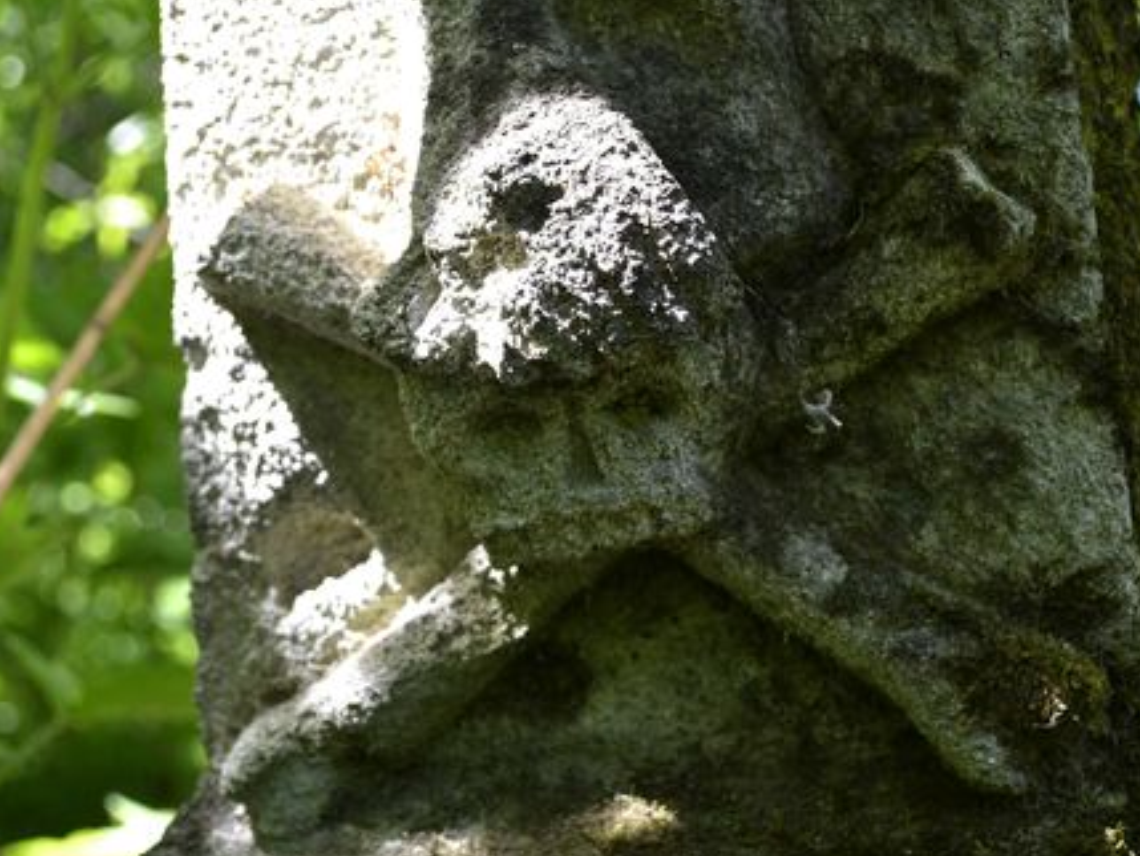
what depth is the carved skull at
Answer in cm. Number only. 87.6
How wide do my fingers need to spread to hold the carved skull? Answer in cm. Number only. 11.1
